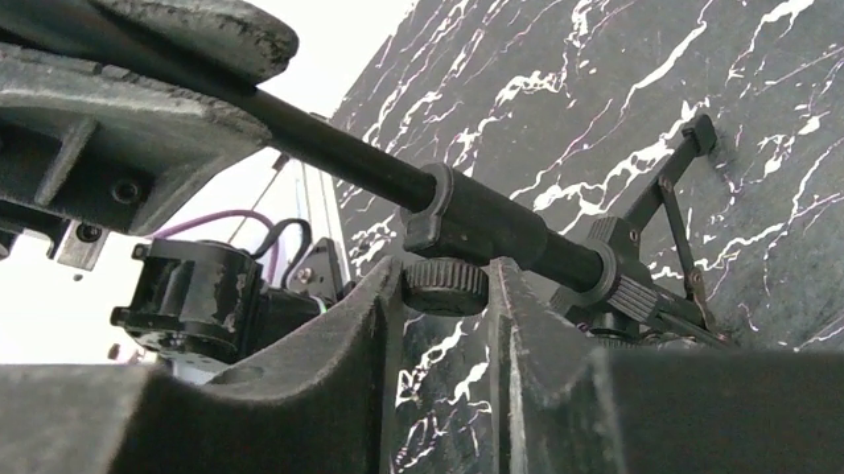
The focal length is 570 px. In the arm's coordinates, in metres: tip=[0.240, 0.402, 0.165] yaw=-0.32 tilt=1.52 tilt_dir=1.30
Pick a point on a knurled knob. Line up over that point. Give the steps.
Knurled knob: pixel (445, 281)
Where the gripper would land: (446, 269)
Offset right in the picture ≈ 0.006 m
Offset up in the picture ≈ -0.008 m
Picture right, in the arm's axes = (cos(yaw), sin(yaw)) = (cos(-0.32), sin(-0.32)) = (0.949, -0.315)
Picture up, in the arm's axes = (-sin(yaw), cos(yaw)) = (0.315, 0.949)
Move = offset right · picture right + offset up · picture up = 0.006 · (0.949, -0.315) + (-0.008) · (0.315, 0.949) = (0.003, -0.009) m
Target = tip + move = (0.240, 0.402) + (0.003, -0.009) = (0.243, 0.393) m
Length of the move = √(0.003² + (-0.009)²) = 0.009 m
Lined up before the move (within 0.02 m)? 0.009 < 0.02, so yes
